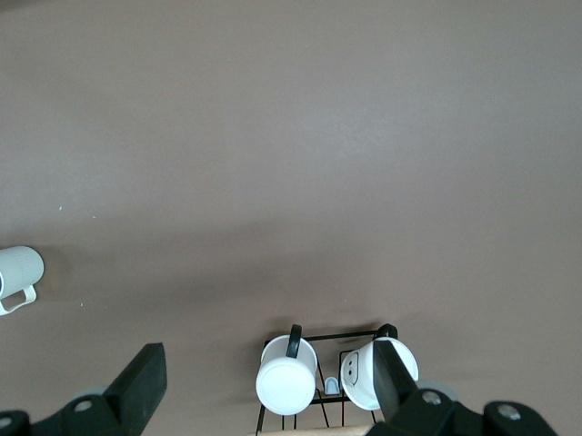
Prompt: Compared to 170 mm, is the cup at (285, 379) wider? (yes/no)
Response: no

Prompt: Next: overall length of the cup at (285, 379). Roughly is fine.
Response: approx. 130 mm

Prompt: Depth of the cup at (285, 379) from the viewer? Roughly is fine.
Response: approx. 516 mm

